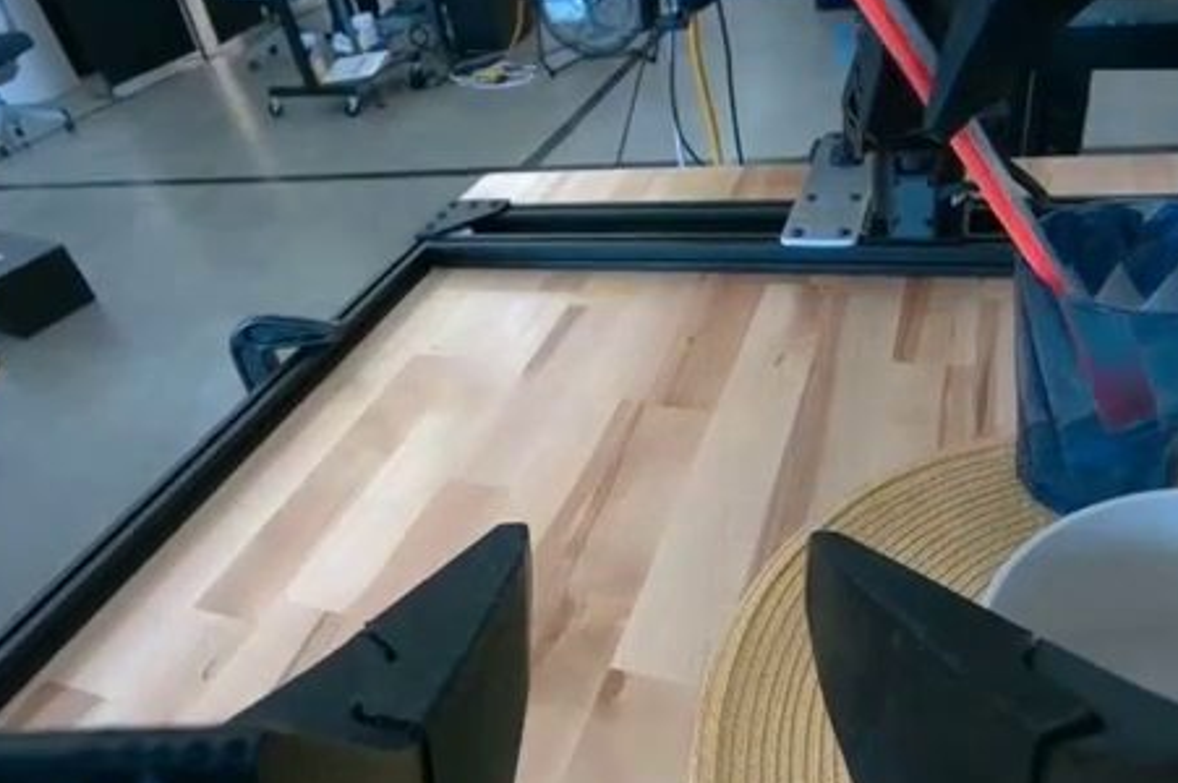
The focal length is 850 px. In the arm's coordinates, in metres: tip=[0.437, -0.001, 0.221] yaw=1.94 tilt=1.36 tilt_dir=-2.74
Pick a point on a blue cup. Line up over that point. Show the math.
Blue cup: at (1137, 332)
Going straight down, the gripper lands: below the image
Offset right in the image ~ 0.168 m
Offset up in the image ~ 0.182 m
Image right, in the arm's axes = (cos(yaw), sin(yaw)) = (cos(1.94), sin(1.94)) = (-0.361, 0.933)
Image up, in the arm's axes = (-sin(yaw), cos(yaw)) = (-0.933, -0.361)
Move = offset right * image right + offset up * image up = 0.168 * (-0.361, 0.933) + 0.182 * (-0.933, -0.361) = (-0.230, 0.091) m
Target = tip + move = (0.437, -0.001) + (-0.230, 0.091) = (0.207, 0.090) m
Distance to move = sqrt((-0.230)**2 + 0.091**2) = 0.247 m
Already lined up (within 0.02 m)? 0.247 >= 0.02, so no
